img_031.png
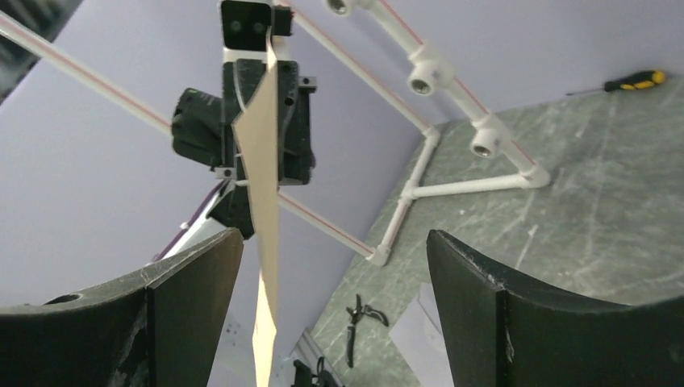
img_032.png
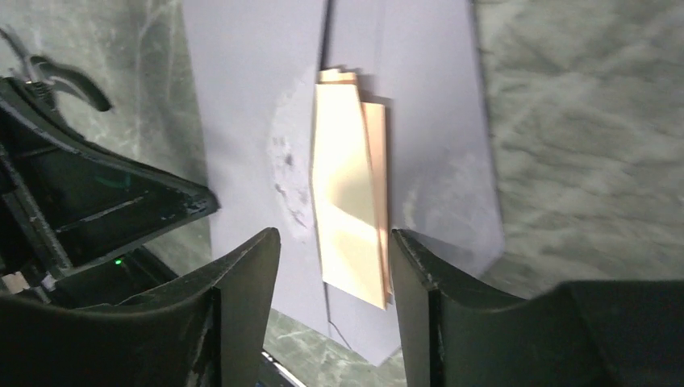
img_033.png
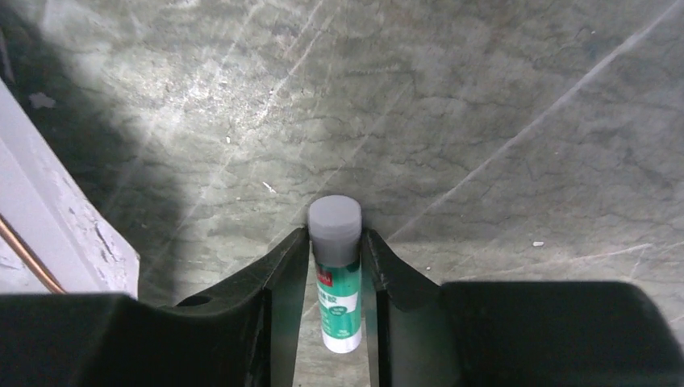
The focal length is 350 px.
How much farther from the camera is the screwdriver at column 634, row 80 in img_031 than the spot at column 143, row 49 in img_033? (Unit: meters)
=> 0.435 m
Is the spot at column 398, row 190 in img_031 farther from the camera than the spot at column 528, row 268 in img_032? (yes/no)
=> yes
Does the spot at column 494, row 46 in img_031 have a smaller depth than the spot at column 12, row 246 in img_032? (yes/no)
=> no
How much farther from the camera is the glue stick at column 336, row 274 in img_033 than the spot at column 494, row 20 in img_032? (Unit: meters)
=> 0.042 m
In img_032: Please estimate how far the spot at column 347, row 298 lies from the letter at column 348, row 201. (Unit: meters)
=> 0.064 m
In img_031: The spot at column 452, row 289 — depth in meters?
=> 0.114 m
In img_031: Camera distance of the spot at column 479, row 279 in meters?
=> 0.090 m
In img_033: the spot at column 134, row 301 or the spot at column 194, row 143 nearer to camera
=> the spot at column 134, row 301
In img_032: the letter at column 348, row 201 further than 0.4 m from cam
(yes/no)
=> no
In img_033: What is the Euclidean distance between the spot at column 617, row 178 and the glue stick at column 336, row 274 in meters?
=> 0.114 m
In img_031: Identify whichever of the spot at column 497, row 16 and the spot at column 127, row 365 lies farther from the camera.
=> the spot at column 497, row 16
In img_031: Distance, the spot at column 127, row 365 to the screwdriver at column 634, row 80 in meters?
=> 0.723 m
